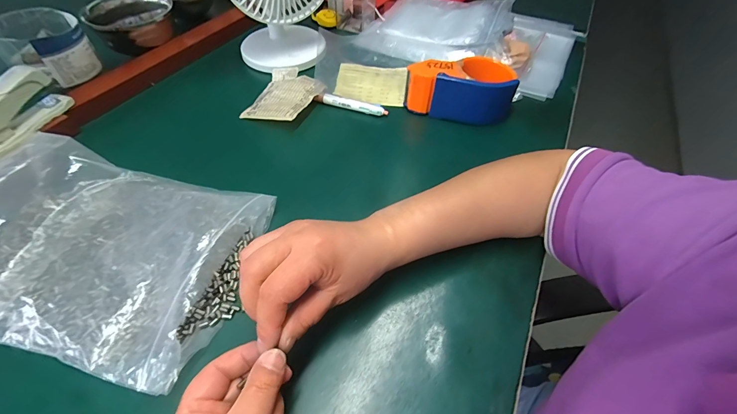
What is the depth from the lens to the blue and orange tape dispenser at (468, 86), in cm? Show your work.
Edge pixels: (407, 81), (517, 90)
Physical size parallel to the image plane ≈ 14.9 cm
Apparent size = √((517 − 407)² + (90 − 81)²) = 110 px
Focal length ≈ 340 px
Depth = focal length × physical size ÷ apparent size = 340 × 14.9 ÷ 110 = 46.1 cm
